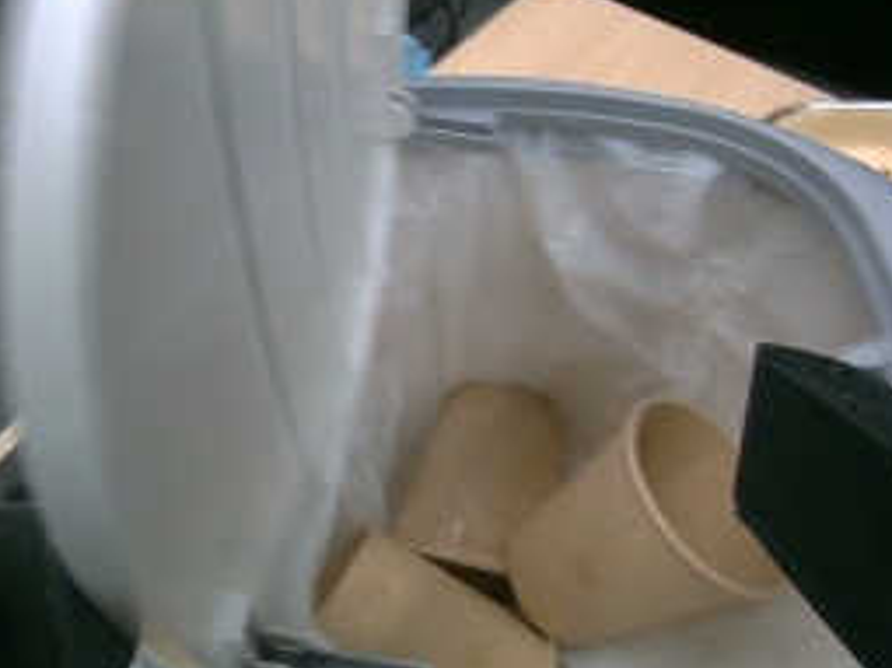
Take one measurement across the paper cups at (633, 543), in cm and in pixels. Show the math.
Actual size: about 6.4 cm
Edges: (602, 453), (663, 628)
Size in the image = sqrt((663 - 602)^2 + (628 - 453)^2) = 185 px
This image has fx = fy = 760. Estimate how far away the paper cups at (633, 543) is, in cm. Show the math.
Depth = focal length * actual size / size in the image = 760 * 6.4 / 185 = 26.3 cm
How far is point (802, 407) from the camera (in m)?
0.086
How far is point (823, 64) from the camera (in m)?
1.266
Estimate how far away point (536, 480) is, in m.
0.329
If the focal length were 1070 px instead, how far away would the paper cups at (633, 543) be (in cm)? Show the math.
Depth = focal length * actual size / size in the image = 1070 * 6.4 / 185 = 37.0 cm
